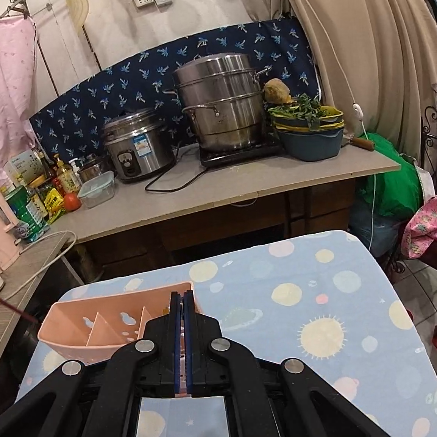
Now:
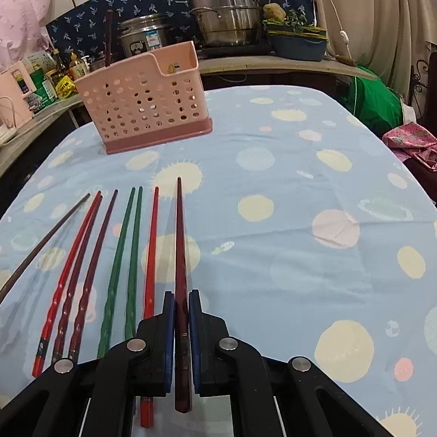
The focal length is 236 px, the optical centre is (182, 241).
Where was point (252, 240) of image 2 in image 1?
out of view
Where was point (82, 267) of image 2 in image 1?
out of view
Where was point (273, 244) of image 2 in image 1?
out of view
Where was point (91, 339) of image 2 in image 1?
out of view
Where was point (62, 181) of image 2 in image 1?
hidden
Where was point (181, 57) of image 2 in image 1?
hidden
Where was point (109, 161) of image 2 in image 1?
hidden
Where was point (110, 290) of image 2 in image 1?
out of view
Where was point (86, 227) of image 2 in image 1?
out of view
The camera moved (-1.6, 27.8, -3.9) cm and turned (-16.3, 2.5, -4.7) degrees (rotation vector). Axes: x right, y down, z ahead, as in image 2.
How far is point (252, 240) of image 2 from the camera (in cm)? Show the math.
Same point in image 1: out of view, so can't triangulate
Estimated depth ~ 19.5 cm
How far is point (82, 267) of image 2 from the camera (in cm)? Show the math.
Same point in image 1: out of view, so can't triangulate
Estimated depth ~ 22.4 cm
